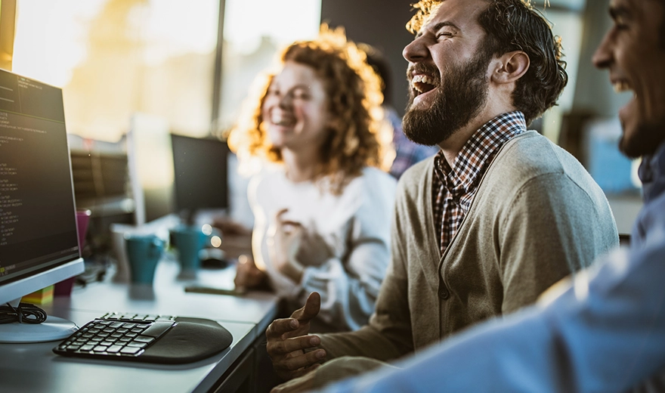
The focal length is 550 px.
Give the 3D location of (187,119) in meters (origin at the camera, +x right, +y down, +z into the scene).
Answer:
(-1.28, -0.68, 4.84)

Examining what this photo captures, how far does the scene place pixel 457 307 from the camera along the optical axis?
108 cm

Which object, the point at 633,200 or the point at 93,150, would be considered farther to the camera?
the point at 93,150

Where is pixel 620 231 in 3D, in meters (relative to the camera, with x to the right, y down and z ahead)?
(0.49, 0.06, 0.94)

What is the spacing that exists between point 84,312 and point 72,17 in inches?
109

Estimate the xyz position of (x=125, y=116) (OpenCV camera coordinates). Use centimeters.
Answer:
(-159, -62, 423)

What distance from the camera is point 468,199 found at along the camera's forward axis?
1.08 m

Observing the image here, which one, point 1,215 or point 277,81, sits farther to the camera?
point 277,81

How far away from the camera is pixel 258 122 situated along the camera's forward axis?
221 cm

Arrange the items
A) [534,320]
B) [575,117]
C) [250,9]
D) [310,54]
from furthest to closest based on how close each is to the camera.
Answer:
[250,9], [575,117], [310,54], [534,320]

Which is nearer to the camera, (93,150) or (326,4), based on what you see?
(93,150)

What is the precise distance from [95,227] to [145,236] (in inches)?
20.7

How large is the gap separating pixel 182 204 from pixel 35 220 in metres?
1.12

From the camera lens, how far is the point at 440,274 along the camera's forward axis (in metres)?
1.09

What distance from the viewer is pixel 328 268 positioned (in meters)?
1.70

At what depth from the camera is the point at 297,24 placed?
3.92 metres

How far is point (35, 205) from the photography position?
110 centimetres

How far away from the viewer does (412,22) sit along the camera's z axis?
1.23 meters

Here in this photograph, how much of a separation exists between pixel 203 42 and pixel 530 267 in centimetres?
459

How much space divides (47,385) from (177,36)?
4.21 meters

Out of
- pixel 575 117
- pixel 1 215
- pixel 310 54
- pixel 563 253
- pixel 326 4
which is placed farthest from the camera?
pixel 575 117

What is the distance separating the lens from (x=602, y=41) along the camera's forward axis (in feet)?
2.53

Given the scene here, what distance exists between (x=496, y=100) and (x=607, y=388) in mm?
662
